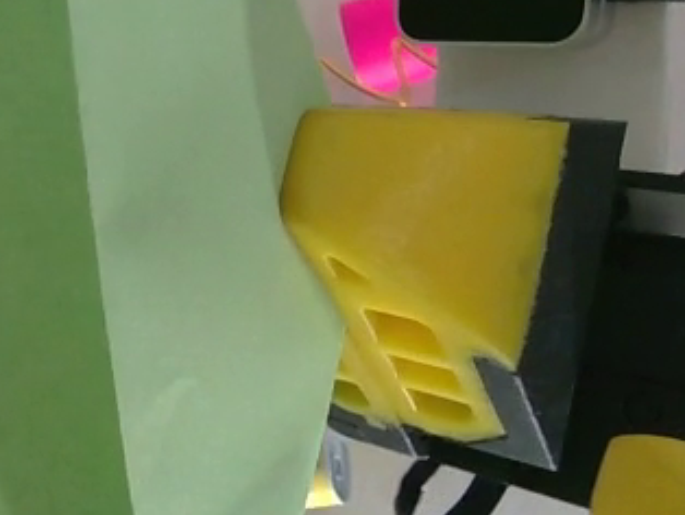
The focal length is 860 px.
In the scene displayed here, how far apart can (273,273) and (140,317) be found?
0.073 ft

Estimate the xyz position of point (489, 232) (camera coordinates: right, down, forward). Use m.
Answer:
(0.018, -0.003, 0.112)

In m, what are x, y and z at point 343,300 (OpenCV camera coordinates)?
(0.000, 0.006, 0.120)

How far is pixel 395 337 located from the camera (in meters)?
0.12

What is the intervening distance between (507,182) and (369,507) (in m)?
0.68

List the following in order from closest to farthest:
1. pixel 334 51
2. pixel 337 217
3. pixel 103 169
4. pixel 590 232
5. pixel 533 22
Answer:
pixel 103 169
pixel 337 217
pixel 590 232
pixel 533 22
pixel 334 51

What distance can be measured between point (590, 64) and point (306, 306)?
10.4cm

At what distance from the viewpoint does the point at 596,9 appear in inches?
7.08

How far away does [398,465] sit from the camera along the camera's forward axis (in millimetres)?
750

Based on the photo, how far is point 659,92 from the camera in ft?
0.62

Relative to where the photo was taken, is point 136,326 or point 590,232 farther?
point 590,232

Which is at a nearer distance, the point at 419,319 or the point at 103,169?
the point at 103,169

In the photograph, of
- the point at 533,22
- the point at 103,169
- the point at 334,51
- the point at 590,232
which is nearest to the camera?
the point at 103,169

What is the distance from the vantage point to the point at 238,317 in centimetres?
10.7

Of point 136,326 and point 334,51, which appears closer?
point 136,326

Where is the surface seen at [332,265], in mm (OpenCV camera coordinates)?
(-2, 1, 114)

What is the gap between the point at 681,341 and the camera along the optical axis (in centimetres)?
16.1

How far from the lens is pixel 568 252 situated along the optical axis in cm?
12.4

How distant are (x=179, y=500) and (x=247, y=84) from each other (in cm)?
5.2

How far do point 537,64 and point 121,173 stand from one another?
0.13 m

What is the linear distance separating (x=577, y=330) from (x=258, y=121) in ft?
0.21

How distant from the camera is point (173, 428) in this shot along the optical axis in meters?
0.10

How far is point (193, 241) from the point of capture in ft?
0.32
